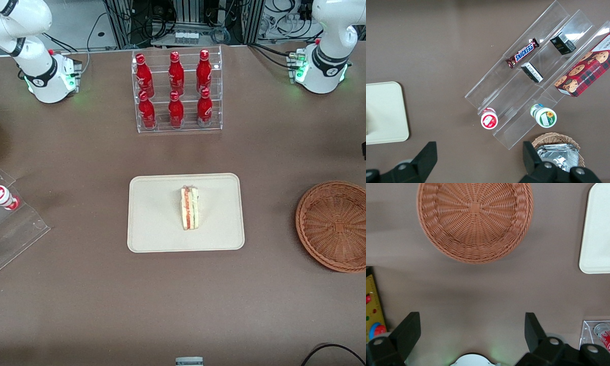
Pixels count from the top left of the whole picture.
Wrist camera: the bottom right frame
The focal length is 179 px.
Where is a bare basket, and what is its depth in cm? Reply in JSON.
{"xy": [431, 191], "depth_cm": 46.2}
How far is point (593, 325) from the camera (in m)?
0.61
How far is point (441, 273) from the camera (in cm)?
56.7
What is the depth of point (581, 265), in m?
0.54
